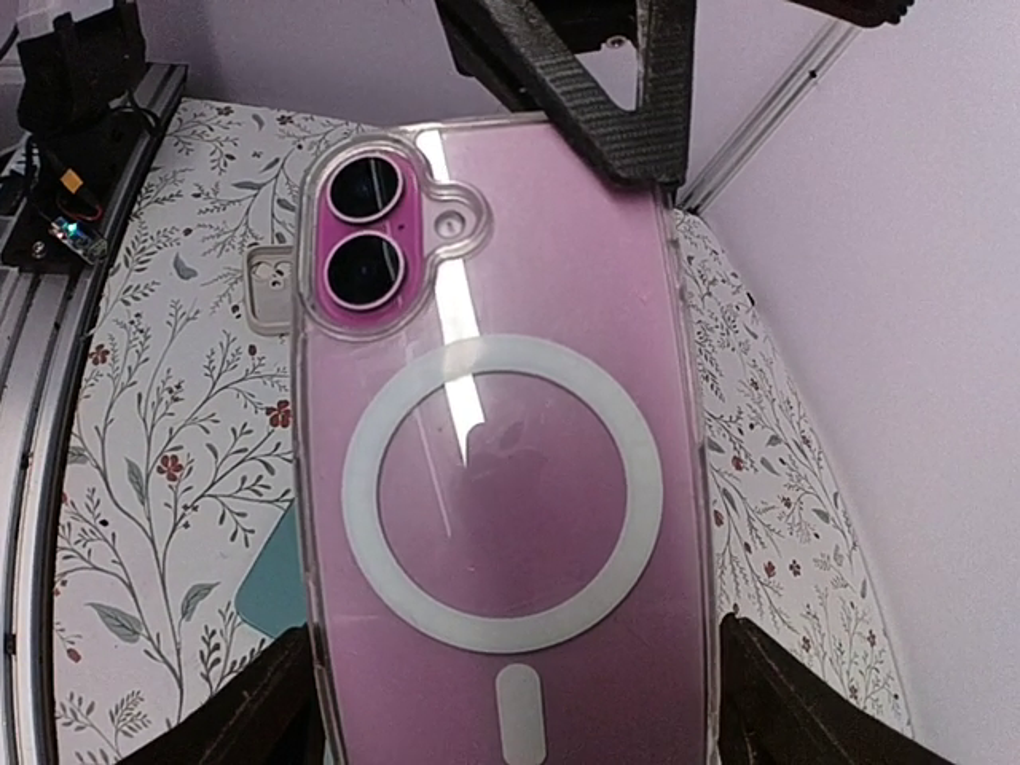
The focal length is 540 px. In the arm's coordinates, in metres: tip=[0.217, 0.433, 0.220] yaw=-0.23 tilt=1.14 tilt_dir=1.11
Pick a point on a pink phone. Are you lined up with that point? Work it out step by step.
Pink phone: pixel (504, 534)
Where the gripper would land, going straight down: (519, 657)
Error right in the image ≈ -0.013 m
Error up in the image ≈ 0.016 m
Image right, in the arm's axes = (cos(yaw), sin(yaw)) = (cos(-0.23), sin(-0.23)) = (0.974, -0.228)
Image up, in the arm's axes = (-sin(yaw), cos(yaw)) = (0.228, 0.974)
Move = error right · image right + error up · image up = -0.013 · (0.974, -0.228) + 0.016 · (0.228, 0.974) = (-0.009, 0.019) m
New position = tip + move = (0.217, 0.433) + (-0.009, 0.019) = (0.208, 0.452) m
Length of the move = √((-0.009)² + 0.019²) = 0.021 m
Lined up (within 0.02 m)? 0.021 ≥ 0.02, so no
